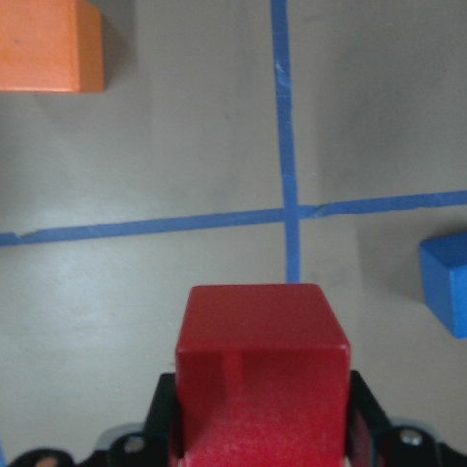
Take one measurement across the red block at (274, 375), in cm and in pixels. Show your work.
Actual span ~ 4.9 cm
Opposite edges: (176, 375), (348, 375)
Apparent span = 348 - 176 = 172 px
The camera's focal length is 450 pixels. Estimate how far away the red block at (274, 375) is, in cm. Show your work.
Distance from the camera = focal length * actual span / apparent span = 450 * 4.9 / 172 = 12.8 cm
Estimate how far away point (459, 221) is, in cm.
30.6
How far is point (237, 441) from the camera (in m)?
0.132
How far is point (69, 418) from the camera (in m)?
0.357
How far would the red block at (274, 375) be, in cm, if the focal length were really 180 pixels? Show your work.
Distance from the camera = focal length * actual span / apparent span = 180 * 4.9 / 172 = 5.1 cm
